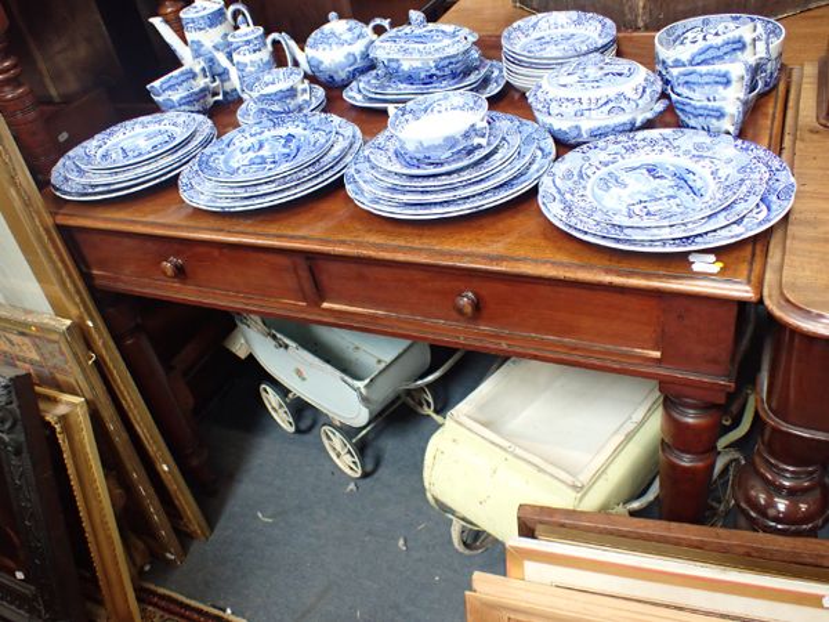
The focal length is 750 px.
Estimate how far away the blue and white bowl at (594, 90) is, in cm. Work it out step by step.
Opposite edges: (527, 93), (662, 87)
Actual span ≈ 17.1 cm
Span in the image = √((662 − 527)² + (93 − 87)²) = 135 px
Depth = focal length × actual span / span in the image = 750 × 17.1 / 135 = 95.0 cm
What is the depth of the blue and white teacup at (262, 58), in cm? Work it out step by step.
Opposite edges: (234, 82), (293, 57)
Actual span ≈ 10.7 cm
Span in the image = √((293 − 234)² + (82 − 57)²) = 64 px
Depth = focal length × actual span / span in the image = 750 × 10.7 / 64 = 125.4 cm
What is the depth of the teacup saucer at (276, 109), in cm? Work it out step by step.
Opposite edges: (236, 112), (325, 96)
Actual span ≈ 14.5 cm
Span in the image = √((325 − 236)² + (112 − 96)²) = 90 px
Depth = focal length × actual span / span in the image = 750 × 14.5 / 90 = 120.8 cm
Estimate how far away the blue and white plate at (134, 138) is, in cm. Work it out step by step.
Opposite edges: (75, 162), (208, 118)
Actual span ≈ 21.9 cm
Span in the image = √((208 − 75)² + (162 − 118)²) = 140 px
Depth = focal length × actual span / span in the image = 750 × 21.9 / 140 = 117.3 cm
